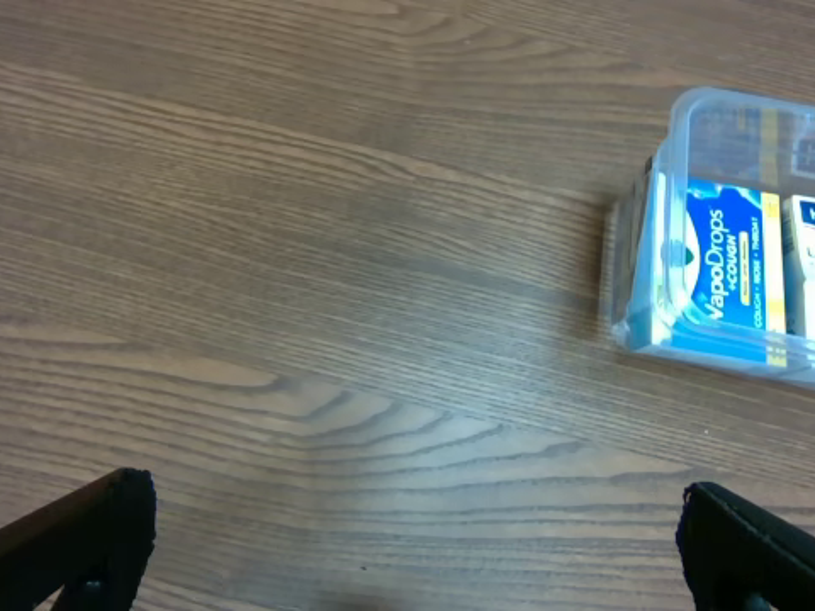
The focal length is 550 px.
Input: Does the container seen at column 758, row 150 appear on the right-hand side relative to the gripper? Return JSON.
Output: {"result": true}
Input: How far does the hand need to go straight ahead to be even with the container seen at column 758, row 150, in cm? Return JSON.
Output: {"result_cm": 25.5}
